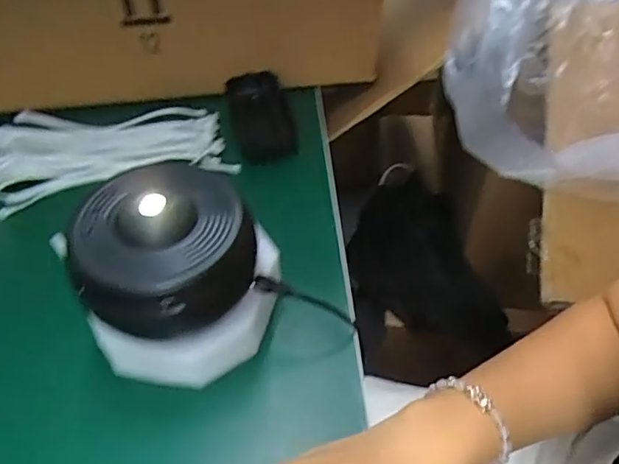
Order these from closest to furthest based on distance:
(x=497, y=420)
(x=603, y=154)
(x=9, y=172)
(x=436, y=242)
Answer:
(x=497, y=420), (x=603, y=154), (x=9, y=172), (x=436, y=242)

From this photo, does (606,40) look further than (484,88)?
Yes

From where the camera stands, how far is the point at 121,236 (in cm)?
29.3

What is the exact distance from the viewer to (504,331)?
26.95 inches

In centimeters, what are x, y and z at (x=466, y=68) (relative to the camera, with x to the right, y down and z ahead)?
(12.4, -12.9, 42.8)

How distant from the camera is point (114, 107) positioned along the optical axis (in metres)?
0.519

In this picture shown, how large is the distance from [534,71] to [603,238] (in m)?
0.144

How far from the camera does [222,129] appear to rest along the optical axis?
0.491 meters

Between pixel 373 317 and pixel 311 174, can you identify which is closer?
pixel 311 174

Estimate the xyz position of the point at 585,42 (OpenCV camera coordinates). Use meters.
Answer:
(0.218, -0.150, 0.429)

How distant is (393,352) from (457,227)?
0.188 metres

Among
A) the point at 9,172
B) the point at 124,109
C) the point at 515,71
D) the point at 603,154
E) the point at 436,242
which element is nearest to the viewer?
the point at 515,71

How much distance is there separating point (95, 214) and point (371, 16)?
0.380m

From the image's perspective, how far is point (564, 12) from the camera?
42.1 cm

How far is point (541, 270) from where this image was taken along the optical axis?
0.438 metres

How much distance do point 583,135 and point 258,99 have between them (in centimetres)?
28.5

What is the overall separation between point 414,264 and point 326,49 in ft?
0.998

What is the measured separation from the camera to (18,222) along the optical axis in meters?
0.452

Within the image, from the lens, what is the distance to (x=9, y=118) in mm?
514

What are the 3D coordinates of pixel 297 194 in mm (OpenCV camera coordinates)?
(-12, -36, 514)

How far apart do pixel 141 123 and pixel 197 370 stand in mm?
271

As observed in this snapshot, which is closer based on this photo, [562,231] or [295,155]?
[562,231]

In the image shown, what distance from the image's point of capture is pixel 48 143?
481mm
